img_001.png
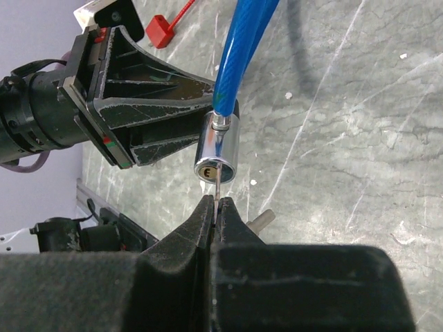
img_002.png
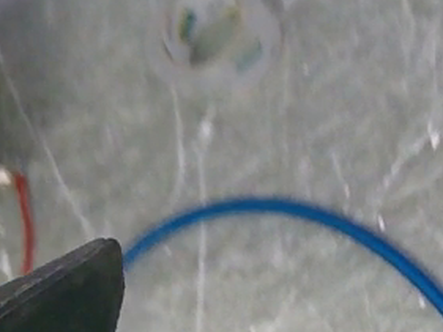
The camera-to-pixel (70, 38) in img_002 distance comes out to 73.8 cm.
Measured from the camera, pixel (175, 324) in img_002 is 57.0 cm away.
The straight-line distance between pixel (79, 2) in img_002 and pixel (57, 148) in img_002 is 16.2 cm.
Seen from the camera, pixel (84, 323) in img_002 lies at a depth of 13.6 cm.
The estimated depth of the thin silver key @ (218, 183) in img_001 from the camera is 16.5 cm.
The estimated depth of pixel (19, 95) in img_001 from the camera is 21.0 cm.
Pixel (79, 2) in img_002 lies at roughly 74.8 cm from the camera.
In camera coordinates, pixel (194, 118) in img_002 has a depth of 62.6 cm.
